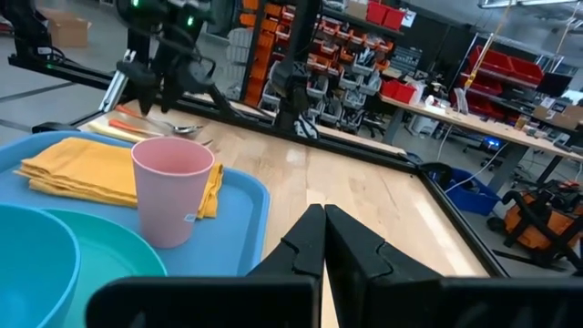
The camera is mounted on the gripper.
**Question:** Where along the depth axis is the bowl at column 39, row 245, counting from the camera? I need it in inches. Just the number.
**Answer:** 8.6

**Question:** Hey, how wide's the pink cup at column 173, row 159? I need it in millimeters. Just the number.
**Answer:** 67

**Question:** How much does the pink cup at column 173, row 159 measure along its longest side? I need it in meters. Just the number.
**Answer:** 0.121

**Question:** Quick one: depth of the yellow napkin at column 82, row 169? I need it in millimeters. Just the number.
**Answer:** 389

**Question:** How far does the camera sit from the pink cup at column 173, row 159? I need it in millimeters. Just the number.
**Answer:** 339

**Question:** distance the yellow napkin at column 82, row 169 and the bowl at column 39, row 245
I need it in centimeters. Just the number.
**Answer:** 20.1

